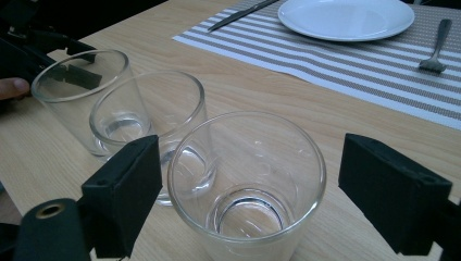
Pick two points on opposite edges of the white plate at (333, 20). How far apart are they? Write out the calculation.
Real span: about 18.9 cm
Edge pixels: (281, 20), (413, 20)
Span in pixels = 413 - 281 = 132 px
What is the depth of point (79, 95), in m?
0.16
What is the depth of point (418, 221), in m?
0.06
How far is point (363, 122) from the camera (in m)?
0.23
